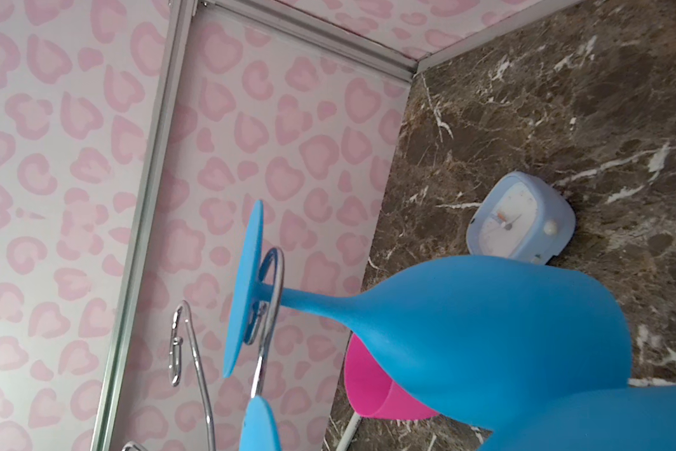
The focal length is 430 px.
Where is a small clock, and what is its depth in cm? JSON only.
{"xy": [520, 217], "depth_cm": 41.5}
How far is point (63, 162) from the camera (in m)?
0.669
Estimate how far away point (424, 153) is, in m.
0.651
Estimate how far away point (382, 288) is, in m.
0.212
